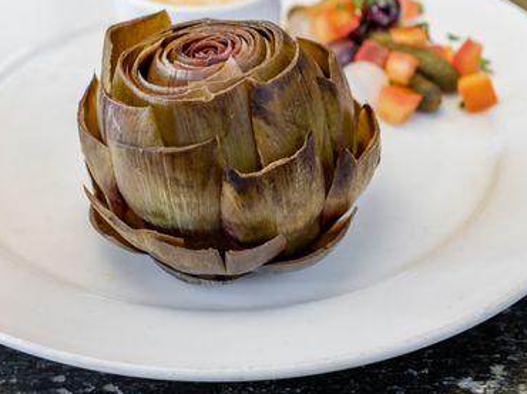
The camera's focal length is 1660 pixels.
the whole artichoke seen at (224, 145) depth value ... 53.0 cm.
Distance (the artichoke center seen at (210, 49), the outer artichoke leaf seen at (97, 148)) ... 5.0 cm.
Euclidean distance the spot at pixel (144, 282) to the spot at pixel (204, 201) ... 4.5 cm.
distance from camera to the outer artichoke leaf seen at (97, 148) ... 54.9 cm.
